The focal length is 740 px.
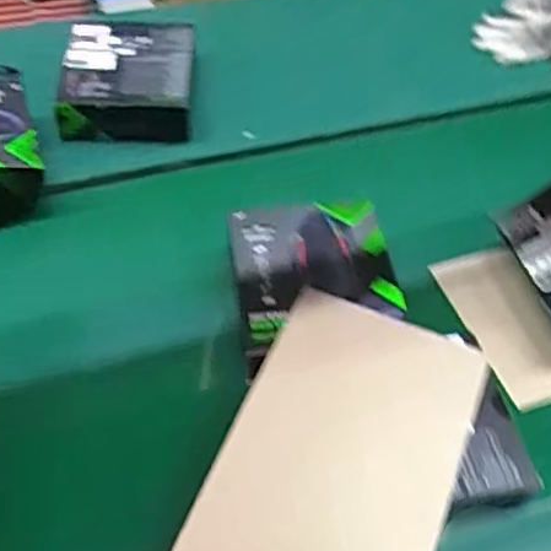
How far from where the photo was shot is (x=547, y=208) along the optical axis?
0.844 meters

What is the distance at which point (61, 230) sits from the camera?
85.7 cm

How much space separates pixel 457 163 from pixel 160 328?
56.8 centimetres

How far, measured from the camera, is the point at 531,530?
0.653m

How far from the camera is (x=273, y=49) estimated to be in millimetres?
1221

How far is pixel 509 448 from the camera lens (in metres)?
0.624

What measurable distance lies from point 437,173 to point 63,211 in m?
0.533

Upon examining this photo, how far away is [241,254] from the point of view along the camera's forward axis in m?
0.775

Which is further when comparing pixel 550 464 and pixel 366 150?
pixel 366 150

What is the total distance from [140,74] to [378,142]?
34.0 centimetres

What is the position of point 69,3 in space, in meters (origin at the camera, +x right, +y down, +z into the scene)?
(-0.389, -0.514, 1.414)

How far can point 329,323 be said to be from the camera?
0.705m

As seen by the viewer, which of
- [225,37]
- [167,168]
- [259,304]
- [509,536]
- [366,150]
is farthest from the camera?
[225,37]

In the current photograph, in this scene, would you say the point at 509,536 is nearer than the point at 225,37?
Yes

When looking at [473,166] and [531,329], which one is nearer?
[531,329]

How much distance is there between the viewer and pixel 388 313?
746 millimetres

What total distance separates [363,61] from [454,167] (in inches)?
13.01

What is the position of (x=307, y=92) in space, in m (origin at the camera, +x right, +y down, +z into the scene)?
(0.055, -0.318, 1.298)

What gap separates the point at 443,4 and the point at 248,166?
0.564 m

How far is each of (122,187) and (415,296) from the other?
37.6 cm

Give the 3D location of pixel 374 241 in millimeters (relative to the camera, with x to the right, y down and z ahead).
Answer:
(104, -36, 781)

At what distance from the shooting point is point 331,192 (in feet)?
3.350

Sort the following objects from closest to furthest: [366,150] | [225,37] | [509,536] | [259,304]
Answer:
[509,536], [259,304], [366,150], [225,37]
